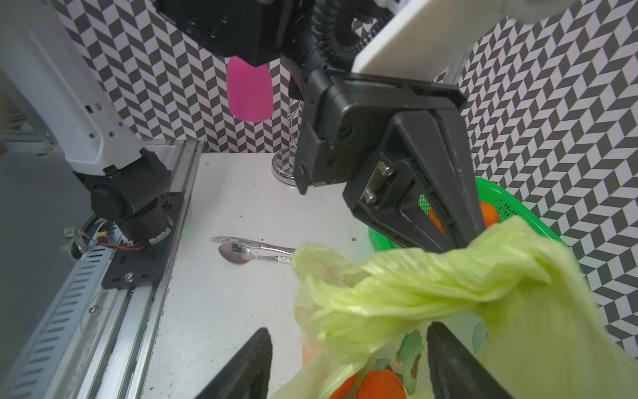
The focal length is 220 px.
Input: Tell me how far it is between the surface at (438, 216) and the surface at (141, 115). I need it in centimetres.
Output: I get 75.0 centimetres.
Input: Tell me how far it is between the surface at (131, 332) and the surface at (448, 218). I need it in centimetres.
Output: I get 41.6 centimetres.
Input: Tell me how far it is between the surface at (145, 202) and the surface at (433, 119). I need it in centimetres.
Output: I get 40.2 centimetres.
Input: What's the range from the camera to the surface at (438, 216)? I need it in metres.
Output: Estimated at 0.105 metres.
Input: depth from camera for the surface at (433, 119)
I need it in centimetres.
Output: 11.1 centimetres or so.
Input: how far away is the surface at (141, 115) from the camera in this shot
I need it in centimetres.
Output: The camera is 56.9 centimetres from the surface at (141, 115).
